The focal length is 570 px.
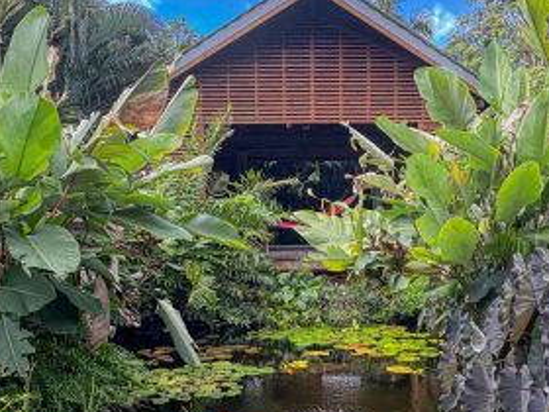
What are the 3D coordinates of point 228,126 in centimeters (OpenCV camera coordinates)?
(-75, -130, 1011)

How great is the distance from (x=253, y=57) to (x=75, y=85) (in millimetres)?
11025

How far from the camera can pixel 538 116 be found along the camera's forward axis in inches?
112

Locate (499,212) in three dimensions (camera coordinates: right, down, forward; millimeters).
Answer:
(1126, 42, 2812)

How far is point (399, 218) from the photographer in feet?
11.9

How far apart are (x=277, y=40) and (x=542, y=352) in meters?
9.10

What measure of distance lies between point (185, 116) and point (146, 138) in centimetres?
48

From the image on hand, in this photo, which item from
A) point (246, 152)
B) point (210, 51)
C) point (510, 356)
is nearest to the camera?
point (510, 356)

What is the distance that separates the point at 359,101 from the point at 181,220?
7.43m

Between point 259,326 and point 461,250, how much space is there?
15.3ft

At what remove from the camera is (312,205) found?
13356 mm

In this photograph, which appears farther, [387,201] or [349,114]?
[349,114]

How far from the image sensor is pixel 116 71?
21034 millimetres

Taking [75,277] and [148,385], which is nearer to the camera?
[75,277]

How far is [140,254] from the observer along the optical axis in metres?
5.28

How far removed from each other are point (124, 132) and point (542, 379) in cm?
258

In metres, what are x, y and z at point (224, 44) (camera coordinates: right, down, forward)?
(-0.78, -2.57, 9.83)

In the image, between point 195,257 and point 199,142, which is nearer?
point 195,257

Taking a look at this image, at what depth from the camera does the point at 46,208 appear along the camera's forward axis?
3.01 meters

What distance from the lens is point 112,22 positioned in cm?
2151

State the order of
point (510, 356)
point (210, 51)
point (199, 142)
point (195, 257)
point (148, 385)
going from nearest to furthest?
1. point (510, 356)
2. point (148, 385)
3. point (195, 257)
4. point (199, 142)
5. point (210, 51)

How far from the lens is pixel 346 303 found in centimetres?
749

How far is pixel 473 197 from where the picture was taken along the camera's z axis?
3.11 m
